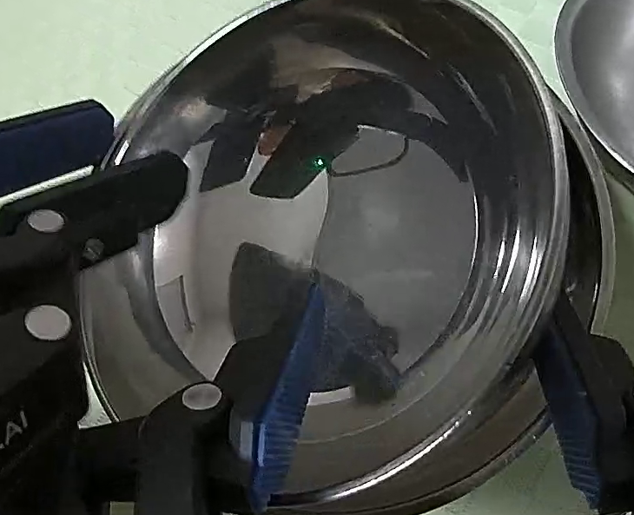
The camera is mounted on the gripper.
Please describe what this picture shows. The picture shows shiny metal bowls on a pale surface, with the black and blue fingers of grippers positioned around and over them.
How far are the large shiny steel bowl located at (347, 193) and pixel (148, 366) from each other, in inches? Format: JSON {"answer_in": 2.9}
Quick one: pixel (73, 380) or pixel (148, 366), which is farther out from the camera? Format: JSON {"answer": "pixel (148, 366)"}
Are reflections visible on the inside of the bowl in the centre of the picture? Yes, reflections are visible.
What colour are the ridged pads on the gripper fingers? The pads are blue.
